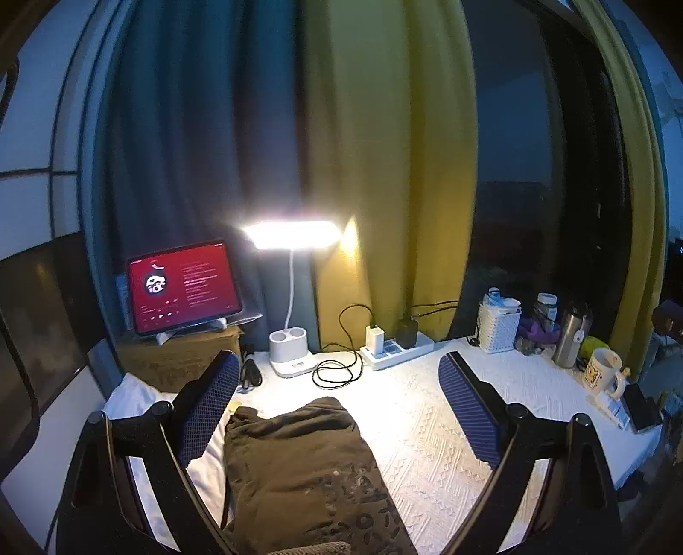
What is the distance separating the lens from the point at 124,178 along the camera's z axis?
1.376 ft

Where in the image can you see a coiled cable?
(338,371)

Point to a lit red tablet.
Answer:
[183,293]

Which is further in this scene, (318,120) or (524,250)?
(524,250)

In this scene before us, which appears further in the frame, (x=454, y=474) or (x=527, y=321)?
(x=527, y=321)

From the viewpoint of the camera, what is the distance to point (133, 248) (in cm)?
48.8

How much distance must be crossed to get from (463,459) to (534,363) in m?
0.368

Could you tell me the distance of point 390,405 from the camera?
479mm

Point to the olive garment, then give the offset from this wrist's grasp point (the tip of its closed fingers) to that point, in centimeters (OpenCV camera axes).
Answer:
(299, 465), offset (-6.1, 24.1, 19.0)

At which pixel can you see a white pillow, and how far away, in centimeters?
(127, 395), 31.8 centimeters

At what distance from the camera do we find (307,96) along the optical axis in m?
0.415

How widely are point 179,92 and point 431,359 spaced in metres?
0.875

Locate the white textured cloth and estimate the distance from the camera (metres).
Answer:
[427, 427], 0.412 metres

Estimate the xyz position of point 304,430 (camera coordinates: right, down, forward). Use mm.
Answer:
(-59, 246, 385)

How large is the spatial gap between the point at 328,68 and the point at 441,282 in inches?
21.17

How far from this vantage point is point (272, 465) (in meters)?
0.320

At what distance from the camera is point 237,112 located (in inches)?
16.00

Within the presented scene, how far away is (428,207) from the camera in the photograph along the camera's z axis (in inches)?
21.38

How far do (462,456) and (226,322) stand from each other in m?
0.508

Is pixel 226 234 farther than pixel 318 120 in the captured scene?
Yes

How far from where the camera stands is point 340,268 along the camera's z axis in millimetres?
563

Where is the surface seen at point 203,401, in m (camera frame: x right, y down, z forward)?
(-0.048, 0.042, 0.076)

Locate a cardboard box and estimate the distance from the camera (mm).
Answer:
(179, 356), 436 mm
